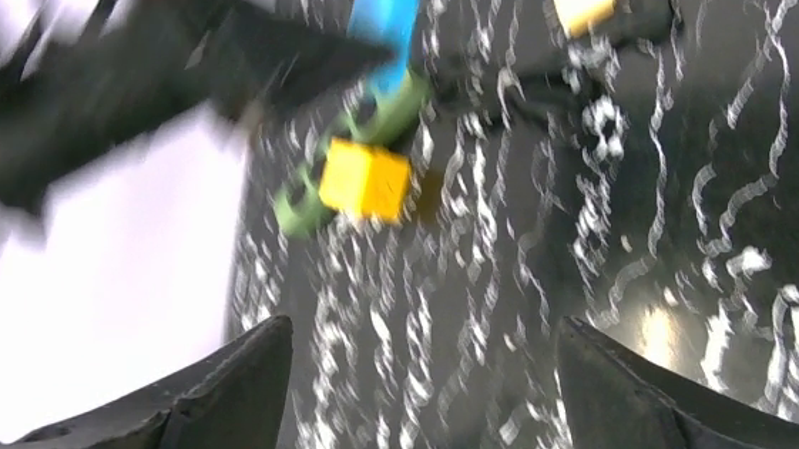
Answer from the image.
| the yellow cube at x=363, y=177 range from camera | 51.9cm. |
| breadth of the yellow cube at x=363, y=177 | 8.2cm. |
